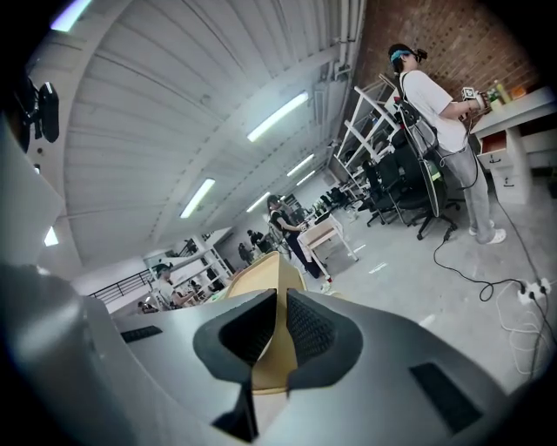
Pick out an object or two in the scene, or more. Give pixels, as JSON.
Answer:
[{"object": "container", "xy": [263, 269]}]

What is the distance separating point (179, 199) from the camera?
7.820 feet

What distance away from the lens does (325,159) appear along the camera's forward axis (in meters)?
4.661

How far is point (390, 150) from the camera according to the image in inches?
59.27

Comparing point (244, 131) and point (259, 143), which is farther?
point (259, 143)

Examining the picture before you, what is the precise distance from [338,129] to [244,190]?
3.923 metres

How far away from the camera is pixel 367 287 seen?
1.133 metres

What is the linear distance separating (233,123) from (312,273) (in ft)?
8.781

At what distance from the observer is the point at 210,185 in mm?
2221

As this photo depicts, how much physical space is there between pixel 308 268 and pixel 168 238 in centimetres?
371.1

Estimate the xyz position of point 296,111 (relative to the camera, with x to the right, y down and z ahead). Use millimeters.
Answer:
(314, -2421, 2289)

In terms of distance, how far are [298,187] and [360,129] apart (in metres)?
2.956

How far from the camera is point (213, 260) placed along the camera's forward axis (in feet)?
12.757

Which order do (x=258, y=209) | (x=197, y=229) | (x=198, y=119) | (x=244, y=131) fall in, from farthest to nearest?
(x=258, y=209) > (x=197, y=229) > (x=244, y=131) > (x=198, y=119)

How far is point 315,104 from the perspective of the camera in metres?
2.069

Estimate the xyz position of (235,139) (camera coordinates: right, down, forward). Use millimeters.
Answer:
(-856, -1571, 2122)

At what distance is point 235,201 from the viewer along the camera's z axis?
4.526 metres

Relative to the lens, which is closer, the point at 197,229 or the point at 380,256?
the point at 380,256
